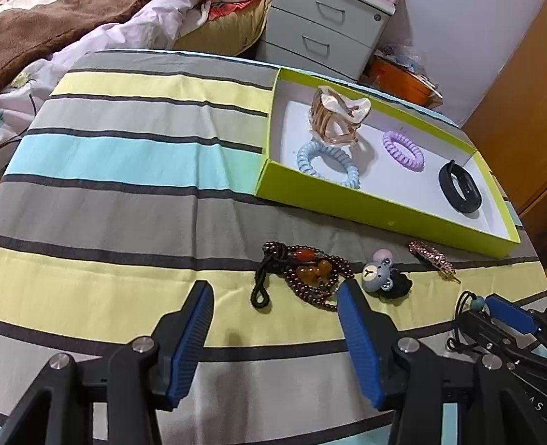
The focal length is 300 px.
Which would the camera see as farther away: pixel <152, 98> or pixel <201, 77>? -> pixel <201, 77>
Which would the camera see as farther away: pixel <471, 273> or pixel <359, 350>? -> pixel <471, 273>
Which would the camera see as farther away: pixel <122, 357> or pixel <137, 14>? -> pixel <137, 14>
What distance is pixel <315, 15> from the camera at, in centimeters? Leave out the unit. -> 80
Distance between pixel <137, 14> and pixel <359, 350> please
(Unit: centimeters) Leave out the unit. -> 67
